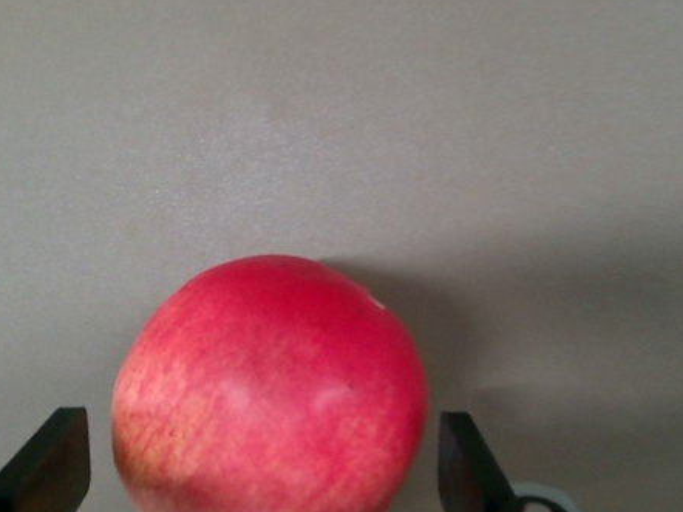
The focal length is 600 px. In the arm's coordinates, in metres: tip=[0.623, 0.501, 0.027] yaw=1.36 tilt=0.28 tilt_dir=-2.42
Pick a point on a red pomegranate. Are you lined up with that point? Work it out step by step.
Red pomegranate: pixel (269, 409)
Spot straight below the gripper: (269, 426)
Error right in the image ≈ 0.013 m
Error up in the image ≈ 0.017 m
Image right, in the arm's axes = (cos(yaw), sin(yaw)) = (cos(1.36), sin(1.36)) = (0.209, 0.978)
Image up, in the arm's axes = (-sin(yaw), cos(yaw)) = (-0.978, 0.209)
Move = error right × image right + error up × image up = 0.013 × (0.209, 0.978) + 0.017 × (-0.978, 0.209) = (-0.014, 0.016) m
Goal = tip + move = (0.623, 0.501) + (-0.014, 0.016) = (0.609, 0.517) m
Distance to move = √((-0.014)² + 0.016²) = 0.021 m
Lined up (within 0.02 m)? 0.021 ≥ 0.02, so no
